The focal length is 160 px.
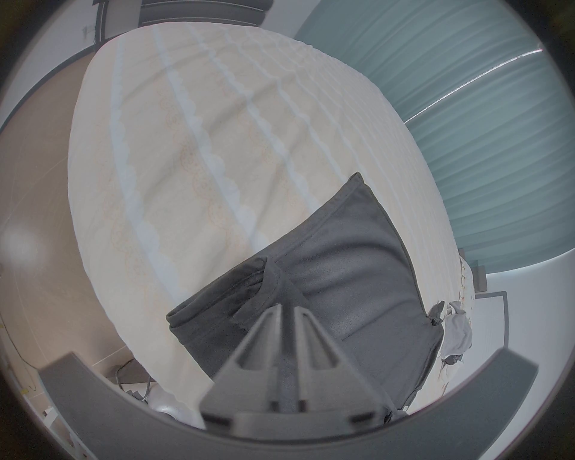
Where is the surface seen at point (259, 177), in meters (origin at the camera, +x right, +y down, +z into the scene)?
(-0.027, -0.051, 0.146)

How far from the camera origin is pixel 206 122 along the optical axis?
0.128 m

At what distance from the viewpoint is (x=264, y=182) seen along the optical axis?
0.147 metres

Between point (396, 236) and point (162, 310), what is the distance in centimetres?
32.7

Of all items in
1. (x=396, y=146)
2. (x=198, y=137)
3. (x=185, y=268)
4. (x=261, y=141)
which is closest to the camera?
(x=185, y=268)

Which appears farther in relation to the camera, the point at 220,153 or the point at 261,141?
the point at 261,141

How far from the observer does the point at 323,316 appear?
5.47 inches

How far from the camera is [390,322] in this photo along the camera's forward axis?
0.629 feet

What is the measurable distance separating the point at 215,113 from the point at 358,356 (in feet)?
1.075

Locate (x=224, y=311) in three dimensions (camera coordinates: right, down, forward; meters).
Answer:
(-0.042, 0.055, 0.093)

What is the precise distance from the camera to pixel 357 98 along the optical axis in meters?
0.370

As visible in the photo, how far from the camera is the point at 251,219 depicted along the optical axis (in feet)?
0.438

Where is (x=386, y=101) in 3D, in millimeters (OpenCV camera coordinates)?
(630, -809, 695)

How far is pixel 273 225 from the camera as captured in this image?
0.143 meters

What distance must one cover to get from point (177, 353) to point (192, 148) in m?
0.171

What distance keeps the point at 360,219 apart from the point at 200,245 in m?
0.188

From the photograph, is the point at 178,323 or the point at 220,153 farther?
the point at 220,153

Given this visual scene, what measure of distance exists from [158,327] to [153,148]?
5.73 inches

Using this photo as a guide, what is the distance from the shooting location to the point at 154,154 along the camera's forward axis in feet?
0.327

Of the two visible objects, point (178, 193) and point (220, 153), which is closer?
point (178, 193)

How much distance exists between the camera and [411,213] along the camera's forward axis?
0.326 metres

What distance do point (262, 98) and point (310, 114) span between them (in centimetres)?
8.1

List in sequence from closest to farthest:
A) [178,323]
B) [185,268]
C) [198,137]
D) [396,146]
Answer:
[178,323], [185,268], [198,137], [396,146]
